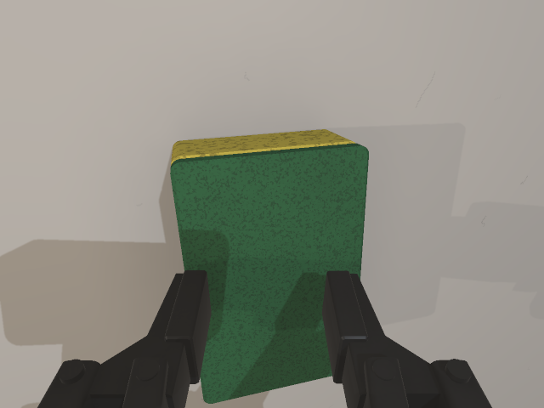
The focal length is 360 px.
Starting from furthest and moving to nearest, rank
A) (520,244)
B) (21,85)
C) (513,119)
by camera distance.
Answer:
1. (520,244)
2. (513,119)
3. (21,85)

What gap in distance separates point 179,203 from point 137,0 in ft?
0.20

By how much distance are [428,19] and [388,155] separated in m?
0.05

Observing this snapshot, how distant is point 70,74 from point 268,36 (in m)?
0.06

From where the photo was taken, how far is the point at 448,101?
0.14 metres

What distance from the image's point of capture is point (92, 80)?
0.11m

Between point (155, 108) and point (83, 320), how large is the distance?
0.285 ft

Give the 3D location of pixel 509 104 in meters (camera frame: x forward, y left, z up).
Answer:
(0.148, -0.099, 0.042)

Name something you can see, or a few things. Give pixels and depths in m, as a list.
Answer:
- sponge (268, 249): 0.108 m

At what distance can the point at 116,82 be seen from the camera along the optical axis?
111 mm

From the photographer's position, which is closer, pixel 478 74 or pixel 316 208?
pixel 316 208

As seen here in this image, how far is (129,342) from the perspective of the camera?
0.479ft

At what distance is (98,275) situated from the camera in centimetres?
13.3

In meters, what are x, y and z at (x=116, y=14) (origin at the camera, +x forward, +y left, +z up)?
(0.105, 0.046, 0.056)

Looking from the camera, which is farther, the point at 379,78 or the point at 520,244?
the point at 520,244

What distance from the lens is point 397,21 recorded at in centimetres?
12.5

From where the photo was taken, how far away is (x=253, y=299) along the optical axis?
4.46 inches

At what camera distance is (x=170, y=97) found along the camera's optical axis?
0.382 ft
